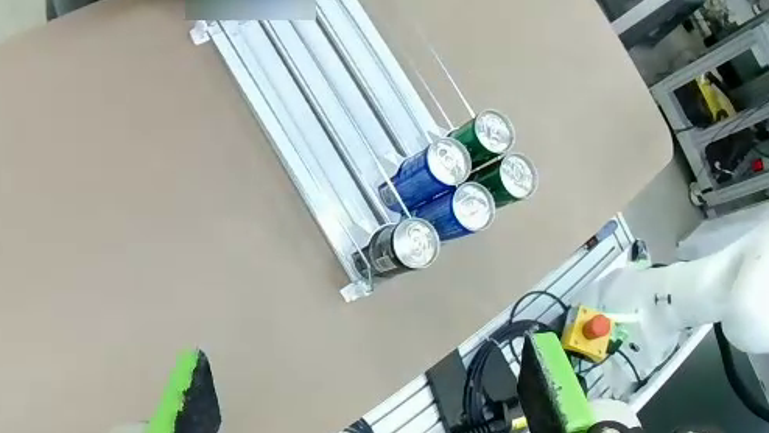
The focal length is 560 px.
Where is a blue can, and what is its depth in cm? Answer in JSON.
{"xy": [430, 173], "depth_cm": 56.8}
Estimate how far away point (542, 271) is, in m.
0.750
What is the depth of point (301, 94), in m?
0.691
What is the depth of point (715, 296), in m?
0.711
